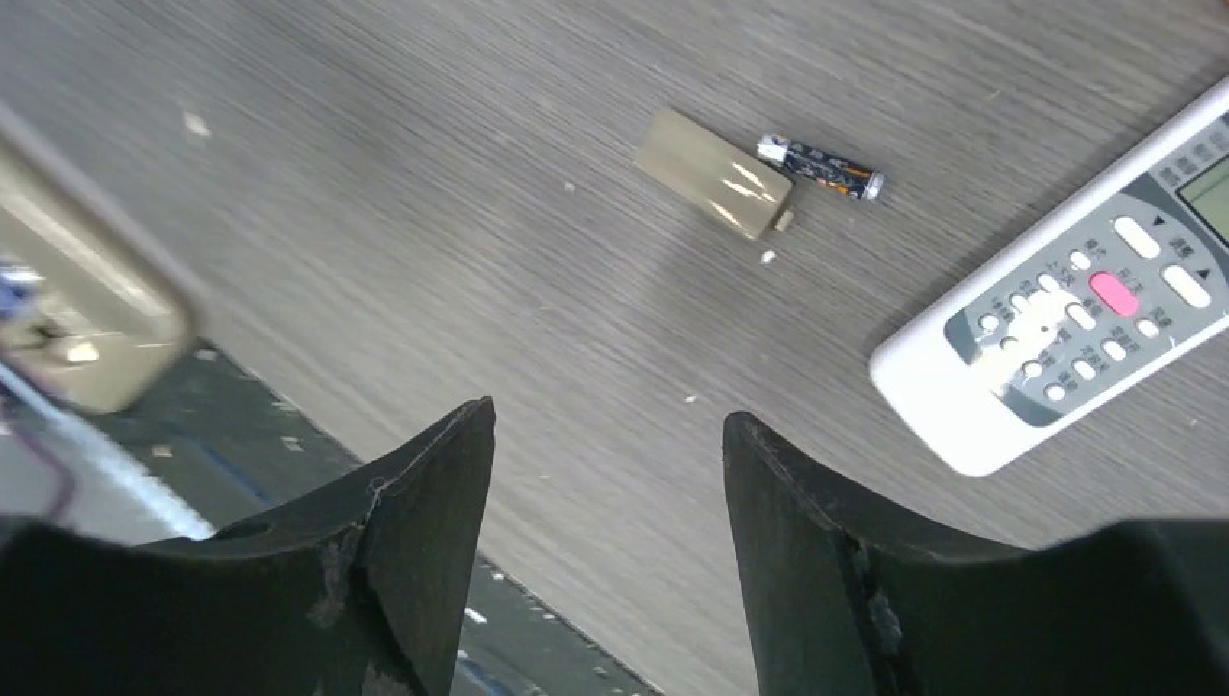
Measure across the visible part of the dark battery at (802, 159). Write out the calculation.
Real size ≈ 4.2 cm
Endpoints: (759, 142), (880, 190)
Apparent size = sqrt((880 - 759)^2 + (190 - 142)^2) = 130 px
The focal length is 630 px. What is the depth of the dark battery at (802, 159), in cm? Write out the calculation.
Depth = focal length * real size / apparent size = 630 * 4.2 / 130 = 20.4 cm
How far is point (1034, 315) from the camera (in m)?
0.187
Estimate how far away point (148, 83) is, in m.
0.304
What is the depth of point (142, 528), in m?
0.381
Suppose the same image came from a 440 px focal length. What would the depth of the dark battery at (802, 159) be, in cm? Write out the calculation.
Depth = focal length * real size / apparent size = 440 * 4.2 / 130 = 14.2 cm
